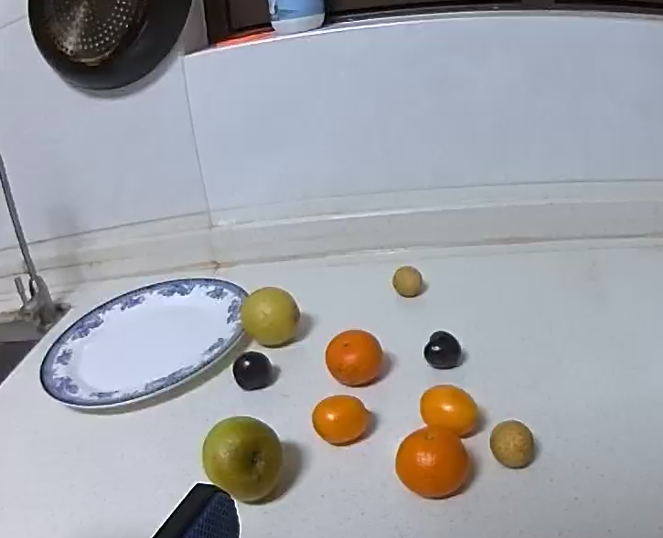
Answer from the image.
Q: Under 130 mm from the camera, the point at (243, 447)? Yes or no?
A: No
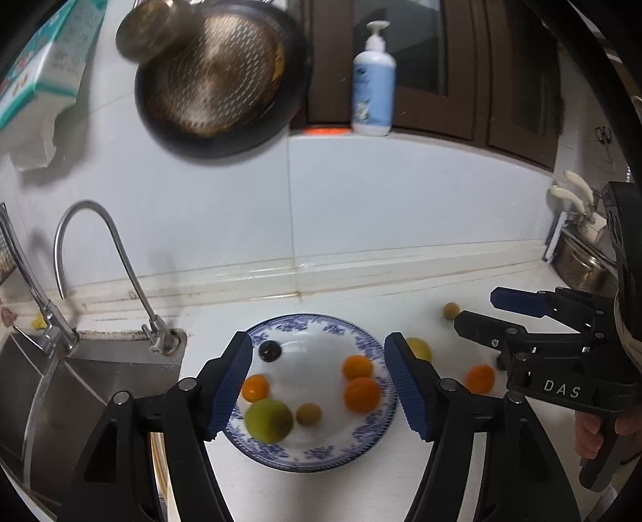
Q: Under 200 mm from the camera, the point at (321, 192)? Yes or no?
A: No
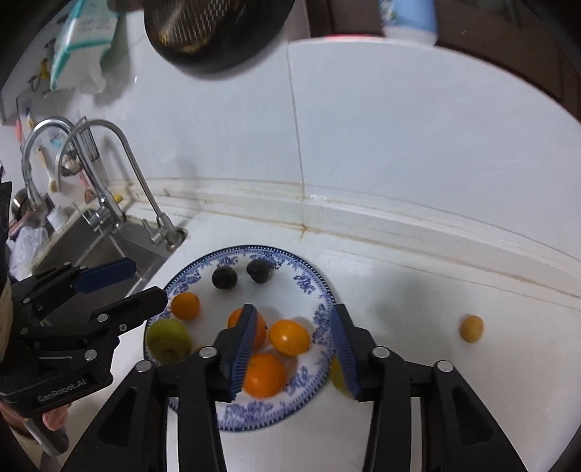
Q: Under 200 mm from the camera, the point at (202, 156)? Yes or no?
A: No
